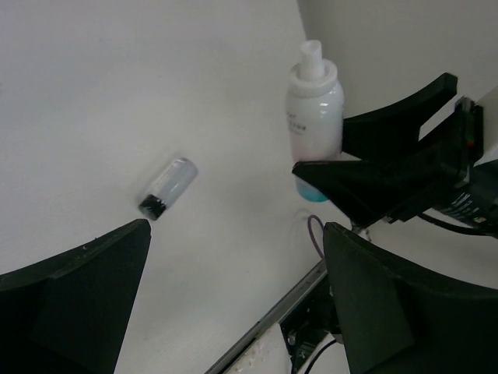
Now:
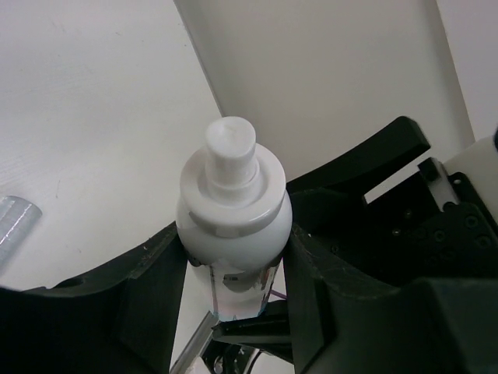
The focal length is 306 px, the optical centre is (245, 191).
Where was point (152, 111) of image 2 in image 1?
[275, 115]
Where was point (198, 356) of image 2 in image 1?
[277, 322]
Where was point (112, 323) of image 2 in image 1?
on the gripper
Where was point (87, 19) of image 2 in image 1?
[241, 40]
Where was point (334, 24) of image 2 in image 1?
[452, 52]
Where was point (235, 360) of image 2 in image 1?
[305, 341]
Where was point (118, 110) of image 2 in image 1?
[251, 110]
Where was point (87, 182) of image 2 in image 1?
[223, 160]
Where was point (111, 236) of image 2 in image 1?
[232, 204]
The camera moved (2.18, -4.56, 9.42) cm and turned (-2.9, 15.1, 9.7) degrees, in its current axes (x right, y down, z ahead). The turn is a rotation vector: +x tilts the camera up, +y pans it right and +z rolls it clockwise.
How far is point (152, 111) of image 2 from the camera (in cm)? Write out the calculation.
Match in image 1: (275, 115)
Lens distortion: small
Corrected for the turn = (275, 115) rotated by (2.9, -15.1, -9.7) degrees = (179, 100)
Shift in x = 179 - 152 = 27 px
Pixels from centre = 179 - 245 = -66 px
Depth = (focal length · move right - pixels from centre · move ahead) / shift = (306 · 2.18 - (-66) · 9.42) / 27 = (667.08 - (-621.72)) / 27 = 1288.8 / 27 = 47.7 cm
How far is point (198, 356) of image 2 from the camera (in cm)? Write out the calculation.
Match in image 1: (277, 322)
Lens distortion: small
Corrected for the turn = (277, 322) rotated by (2.9, -15.1, -9.7) degrees = (216, 304)
Shift in y = 304 - 356 = -52 px
Pixels from centre = 304 - 191 = 113 px
Depth = (focal length · move down - pixels from centre · move ahead) / shift = (306 · (-4.56) - 113 · 9.42) / (-52) = (-1395.36 - 1064.46) / (-52) = -2459.82 / (-52) = 47.3 cm
